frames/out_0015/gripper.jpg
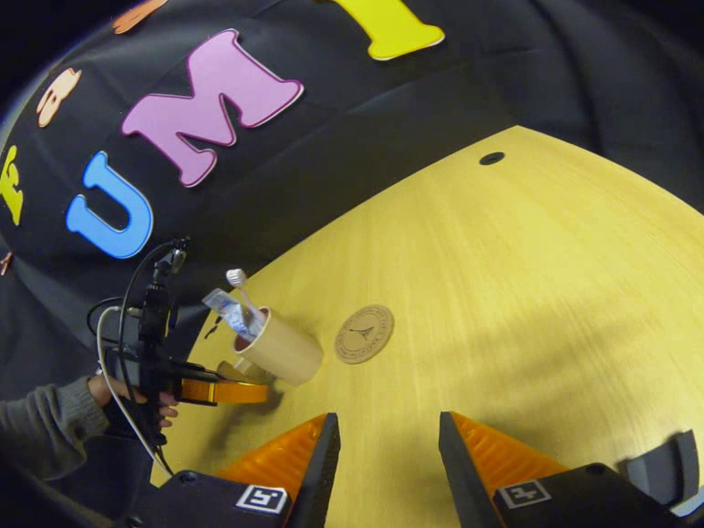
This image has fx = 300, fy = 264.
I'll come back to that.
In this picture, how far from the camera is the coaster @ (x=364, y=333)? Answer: 0.348 m
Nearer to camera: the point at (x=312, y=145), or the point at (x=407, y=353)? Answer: the point at (x=407, y=353)
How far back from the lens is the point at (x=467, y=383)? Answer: 0.210 m
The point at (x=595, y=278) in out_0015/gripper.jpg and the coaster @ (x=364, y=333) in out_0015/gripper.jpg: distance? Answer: 0.267 m
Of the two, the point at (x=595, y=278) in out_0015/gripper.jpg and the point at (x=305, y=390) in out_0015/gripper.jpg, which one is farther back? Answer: the point at (x=305, y=390) in out_0015/gripper.jpg
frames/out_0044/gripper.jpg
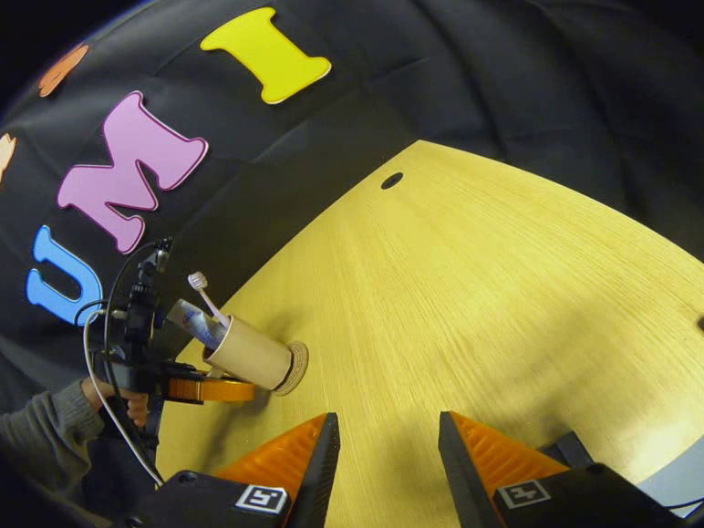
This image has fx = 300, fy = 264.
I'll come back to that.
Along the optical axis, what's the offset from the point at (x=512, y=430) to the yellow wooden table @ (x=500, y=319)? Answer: 0.067 m
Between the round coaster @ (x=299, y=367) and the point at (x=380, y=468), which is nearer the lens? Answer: the point at (x=380, y=468)
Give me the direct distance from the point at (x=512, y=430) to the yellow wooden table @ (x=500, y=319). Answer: 0.098 m
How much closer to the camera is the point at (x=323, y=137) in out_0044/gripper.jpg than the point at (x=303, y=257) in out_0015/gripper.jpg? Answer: 0.098 m
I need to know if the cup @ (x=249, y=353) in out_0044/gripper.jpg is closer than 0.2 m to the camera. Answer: nope
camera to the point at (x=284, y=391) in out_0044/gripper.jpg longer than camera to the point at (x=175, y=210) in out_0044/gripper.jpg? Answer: nope
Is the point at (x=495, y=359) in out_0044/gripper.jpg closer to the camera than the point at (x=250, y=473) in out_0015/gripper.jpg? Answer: nope
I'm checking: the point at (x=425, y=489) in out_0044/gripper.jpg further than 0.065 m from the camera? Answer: yep
